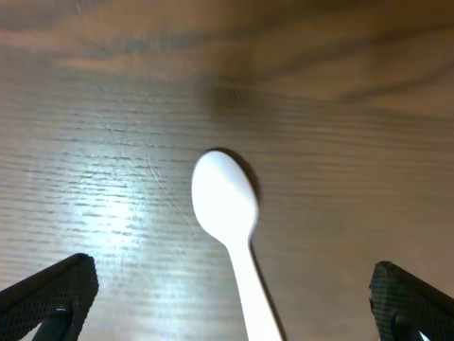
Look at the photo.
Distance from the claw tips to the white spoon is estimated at 2.8 inches.
